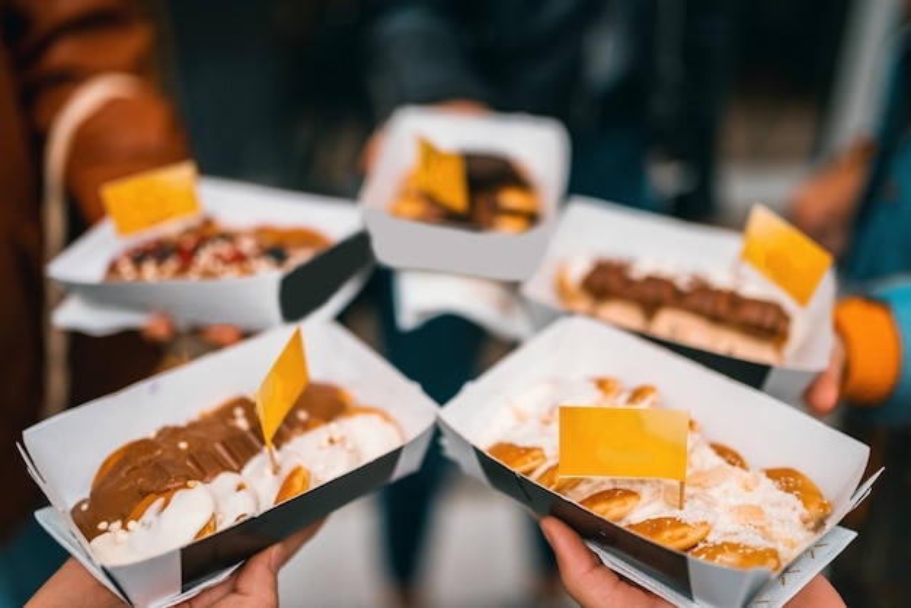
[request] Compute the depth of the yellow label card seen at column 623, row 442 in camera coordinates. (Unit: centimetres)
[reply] Looks like 53.7 centimetres.
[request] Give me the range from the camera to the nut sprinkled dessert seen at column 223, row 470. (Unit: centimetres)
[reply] Somewhere near 55.7 centimetres.
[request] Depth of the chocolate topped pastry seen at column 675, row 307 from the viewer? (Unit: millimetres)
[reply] Estimated at 655 millimetres.
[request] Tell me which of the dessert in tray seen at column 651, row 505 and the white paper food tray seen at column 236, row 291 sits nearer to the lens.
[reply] The dessert in tray is nearer the lens.
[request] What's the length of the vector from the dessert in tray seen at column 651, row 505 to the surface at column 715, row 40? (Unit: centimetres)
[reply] About 43.7 centimetres.
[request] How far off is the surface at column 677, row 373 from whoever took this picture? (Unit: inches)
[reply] The camera is 24.2 inches from the surface at column 677, row 373.
